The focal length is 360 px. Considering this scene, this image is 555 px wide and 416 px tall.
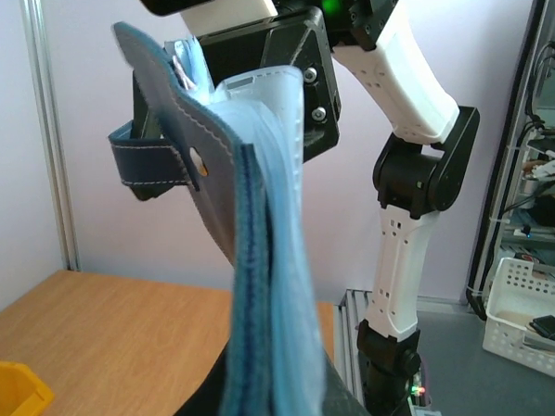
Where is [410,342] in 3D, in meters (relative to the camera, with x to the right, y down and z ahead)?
(0.192, 0.194, 0.525)

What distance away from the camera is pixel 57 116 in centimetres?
82.5

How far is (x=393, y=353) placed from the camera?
51.4 centimetres

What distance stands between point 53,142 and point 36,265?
0.295m

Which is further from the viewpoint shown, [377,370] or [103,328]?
[103,328]

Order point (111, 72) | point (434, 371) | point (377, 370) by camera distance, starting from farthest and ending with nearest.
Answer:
point (111, 72)
point (434, 371)
point (377, 370)

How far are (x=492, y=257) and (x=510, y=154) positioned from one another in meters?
0.228

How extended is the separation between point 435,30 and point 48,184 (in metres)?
0.909

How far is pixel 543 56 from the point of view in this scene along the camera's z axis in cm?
61.8

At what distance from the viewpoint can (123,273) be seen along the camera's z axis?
0.950 m

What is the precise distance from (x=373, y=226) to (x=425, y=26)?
1.371 feet

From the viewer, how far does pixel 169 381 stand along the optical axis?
60.8cm

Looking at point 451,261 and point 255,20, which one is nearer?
point 255,20

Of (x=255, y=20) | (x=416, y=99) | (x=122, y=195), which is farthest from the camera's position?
(x=122, y=195)

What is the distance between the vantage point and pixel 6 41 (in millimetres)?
705

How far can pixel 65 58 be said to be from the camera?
78.0 cm

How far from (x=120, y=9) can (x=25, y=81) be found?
0.845ft

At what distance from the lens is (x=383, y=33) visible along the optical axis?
299 mm

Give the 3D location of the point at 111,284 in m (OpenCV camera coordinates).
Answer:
(-0.401, 0.186, 0.868)

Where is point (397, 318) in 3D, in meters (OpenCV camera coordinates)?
(0.165, 0.152, 0.502)

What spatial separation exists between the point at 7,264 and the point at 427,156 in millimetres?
844

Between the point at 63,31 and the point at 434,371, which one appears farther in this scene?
the point at 63,31

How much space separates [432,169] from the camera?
1.373 ft
